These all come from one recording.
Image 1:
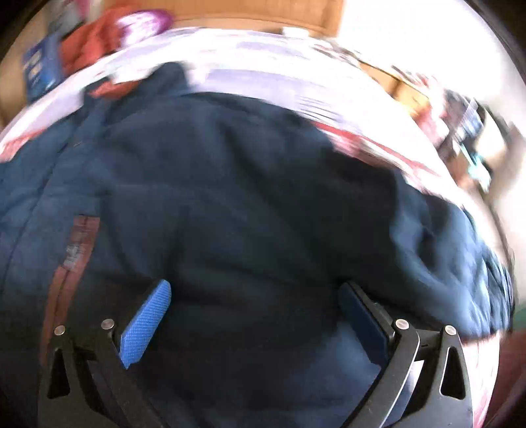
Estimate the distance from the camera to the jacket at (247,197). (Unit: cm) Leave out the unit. 13.6
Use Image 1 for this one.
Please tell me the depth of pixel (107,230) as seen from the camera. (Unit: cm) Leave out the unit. 11.7
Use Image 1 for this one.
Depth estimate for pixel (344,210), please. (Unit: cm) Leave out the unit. 11.6
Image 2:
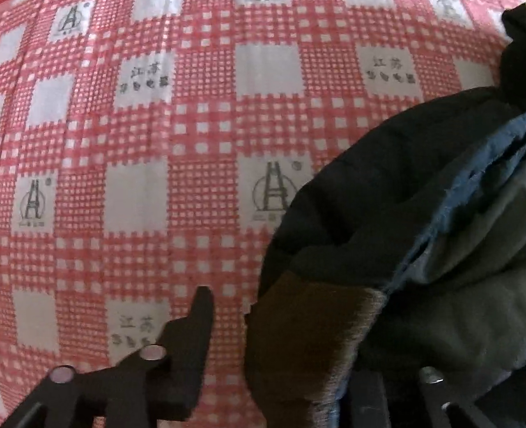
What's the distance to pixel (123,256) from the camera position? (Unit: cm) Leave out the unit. 15.3
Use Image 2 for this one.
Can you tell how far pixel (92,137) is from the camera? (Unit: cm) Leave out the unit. 15.7
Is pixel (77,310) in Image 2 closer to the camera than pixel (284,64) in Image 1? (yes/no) yes
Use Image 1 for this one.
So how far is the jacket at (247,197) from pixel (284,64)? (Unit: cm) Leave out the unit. 52.1
